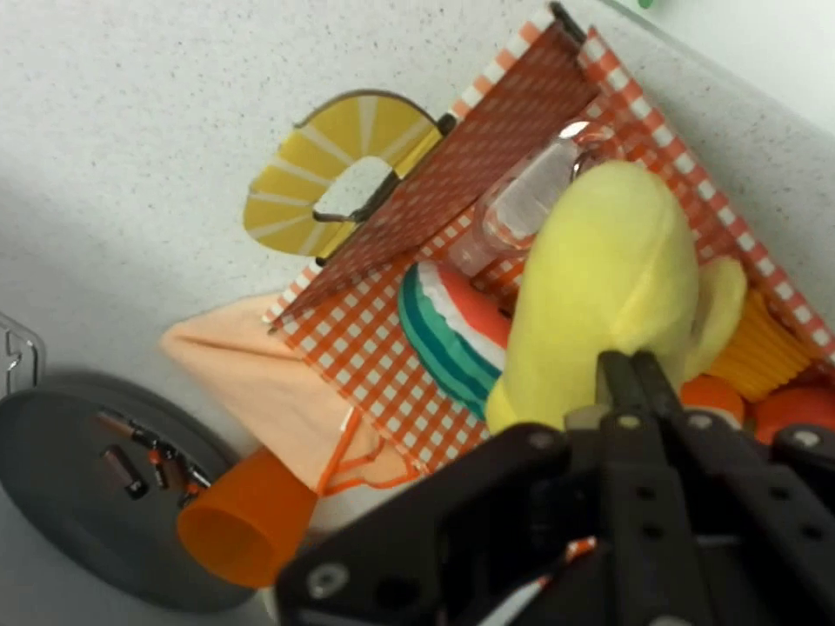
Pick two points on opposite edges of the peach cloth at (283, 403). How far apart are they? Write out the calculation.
Physical size ≈ 14.9 cm
Endpoints: (210, 311), (350, 486)
Size in the image = √((350 - 210)² + (486 - 311)²) = 224 px
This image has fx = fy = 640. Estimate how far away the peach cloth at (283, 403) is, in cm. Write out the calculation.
Depth = focal length × physical size / size in the image = 640 × 14.9 / 224 = 42.6 cm
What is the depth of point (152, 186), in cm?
38.1
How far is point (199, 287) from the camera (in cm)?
41.2
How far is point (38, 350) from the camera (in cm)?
48.2
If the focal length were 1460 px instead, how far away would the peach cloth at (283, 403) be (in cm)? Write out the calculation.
Depth = focal length × physical size / size in the image = 1460 × 14.9 / 224 = 97.1 cm
